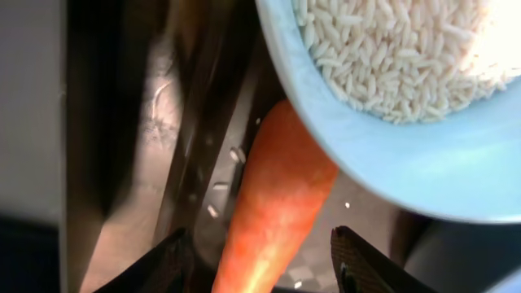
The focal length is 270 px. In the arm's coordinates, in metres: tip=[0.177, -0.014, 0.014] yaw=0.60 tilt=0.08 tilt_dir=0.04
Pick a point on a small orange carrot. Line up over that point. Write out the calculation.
Small orange carrot: pixel (277, 203)
Where the gripper would land: (259, 240)
Offset right in the image ≈ 0.006 m
Offset up in the image ≈ 0.020 m
Image right, in the arm's axes = (cos(yaw), sin(yaw)) = (cos(0.60), sin(0.60)) = (0.825, 0.565)
Image up, in the arm's axes = (-sin(yaw), cos(yaw)) = (-0.565, 0.825)
Move = offset right * image right + offset up * image up = 0.006 * (0.825, 0.565) + 0.020 * (-0.565, 0.825) = (-0.006, 0.020) m
Target = tip + move = (0.177, -0.014) + (-0.006, 0.020) = (0.171, 0.006) m
Distance to move = sqrt((-0.006)^2 + 0.020^2) = 0.021 m
Lined up already (within 0.02 m)? 0.021 >= 0.02, so no
